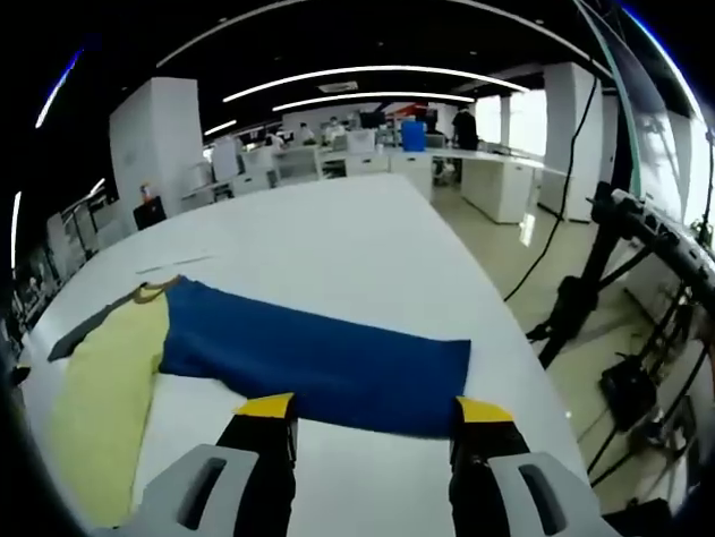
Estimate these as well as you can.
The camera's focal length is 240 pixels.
> please estimate depth for the spot at pixel (210,266)
38.6 centimetres
> I need to know if the spot at pixel (516,145) is closer than 200 centimetres to the camera. Yes or no?
no
> Estimate depth: the spot at pixel (358,451).
12.3 centimetres
> is the spot at pixel (209,383) more distant from the lens than the spot at pixel (352,179)
Yes or no?
no
> How long would a straight line from the spot at pixel (209,383) to the spot at pixel (210,266) be?
27.3 centimetres
